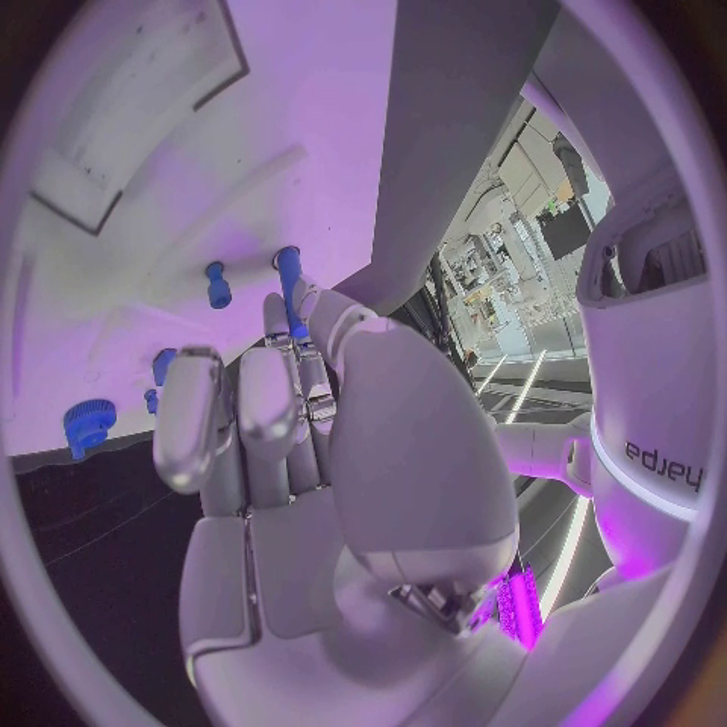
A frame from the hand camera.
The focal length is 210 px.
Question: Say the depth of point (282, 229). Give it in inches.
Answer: Depth: 4.7 inches.

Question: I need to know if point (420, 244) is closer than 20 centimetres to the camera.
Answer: Nope

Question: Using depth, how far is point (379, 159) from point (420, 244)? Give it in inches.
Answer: 8.1 inches or so.

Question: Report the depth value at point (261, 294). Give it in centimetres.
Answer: 16.3 centimetres or so.

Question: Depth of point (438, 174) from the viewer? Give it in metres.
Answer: Its depth is about 0.159 metres.

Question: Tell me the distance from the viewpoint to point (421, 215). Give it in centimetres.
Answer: Roughly 21.7 centimetres from the viewpoint.

